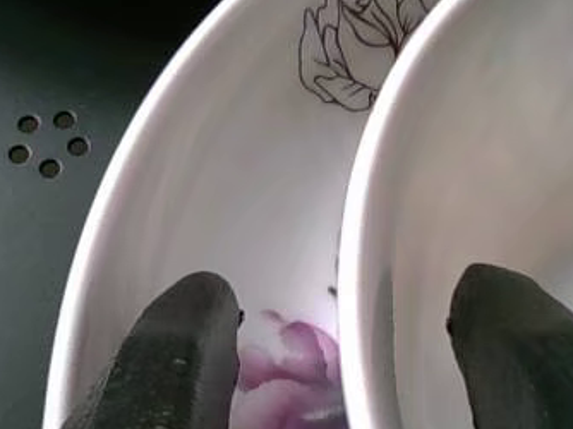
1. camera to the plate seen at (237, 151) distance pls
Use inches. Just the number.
5.1
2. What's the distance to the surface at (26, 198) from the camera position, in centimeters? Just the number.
13.4
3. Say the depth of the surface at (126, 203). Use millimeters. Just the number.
110
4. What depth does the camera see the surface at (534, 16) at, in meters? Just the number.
0.110
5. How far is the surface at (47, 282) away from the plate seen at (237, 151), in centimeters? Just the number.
4.2
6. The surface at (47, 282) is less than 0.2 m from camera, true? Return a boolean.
true
